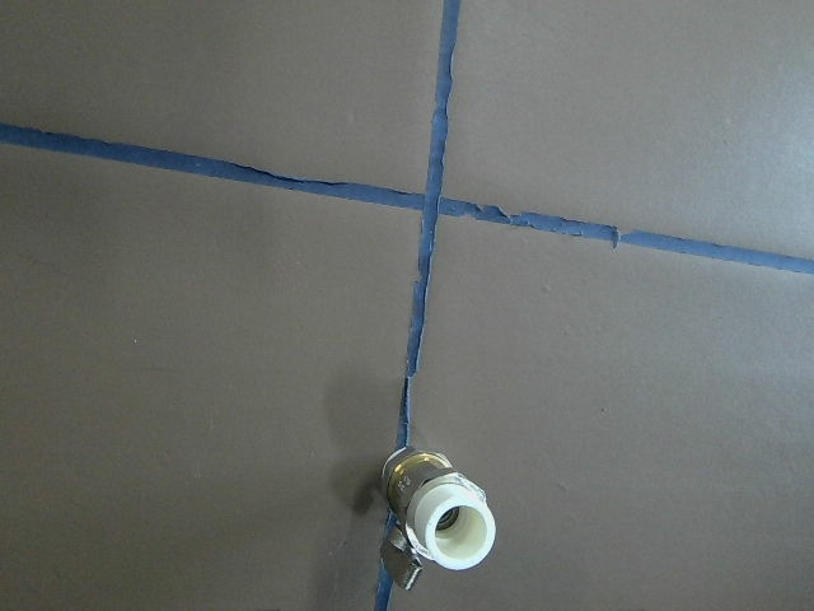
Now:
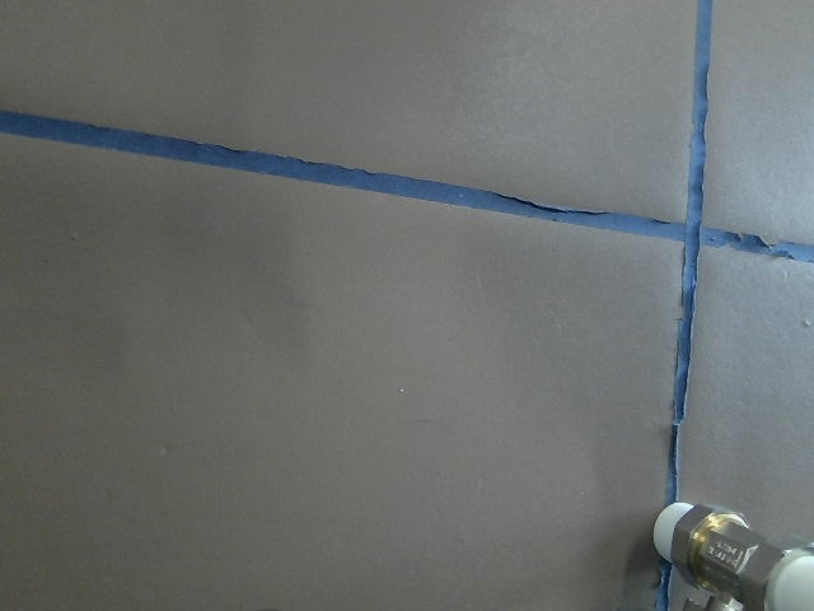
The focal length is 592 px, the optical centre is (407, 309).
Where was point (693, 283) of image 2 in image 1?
[430, 249]
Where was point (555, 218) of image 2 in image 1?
[291, 187]
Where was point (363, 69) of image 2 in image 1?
[101, 47]
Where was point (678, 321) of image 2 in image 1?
[414, 283]
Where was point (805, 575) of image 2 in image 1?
[431, 498]
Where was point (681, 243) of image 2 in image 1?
[418, 212]
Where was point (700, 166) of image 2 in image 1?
[441, 141]
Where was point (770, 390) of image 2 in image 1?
[505, 348]
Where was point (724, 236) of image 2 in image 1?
[464, 206]
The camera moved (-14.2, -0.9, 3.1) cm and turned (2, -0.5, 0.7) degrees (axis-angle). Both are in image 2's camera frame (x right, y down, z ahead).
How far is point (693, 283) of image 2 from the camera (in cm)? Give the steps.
Same point in image 1: (430, 249)
Lens distortion: small
Corrected for the turn = (430, 249) rotated by (-2, 0.5, -0.7) degrees = (434, 269)
Shift in x = 434 − 693 = -259 px
Pixels from centre = 434 − 407 = 27 px
Depth = (focal length × move right − pixels from centre × move ahead) / shift = (592 × (-14.2) − 27 × 3.1) / (-259) = (-8406.4 − 83.7) / (-259) = -8490.1 / (-259) = 32.8 cm
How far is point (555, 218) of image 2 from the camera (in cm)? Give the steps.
Same point in image 1: (291, 187)
Lens distortion: small
Corrected for the turn = (291, 187) rotated by (-2, 0.5, -0.7) degrees = (296, 210)
Shift in x = 296 − 555 = -259 px
Pixels from centre = 296 − 407 = -111 px
Depth = (focal length × move right − pixels from centre × move ahead) / shift = (592 × (-14.2) − (-111) × 3.1) / (-259) = (-8406.4 − (-344.1)) / (-259) = -8062.3 / (-259) = 31.1 cm
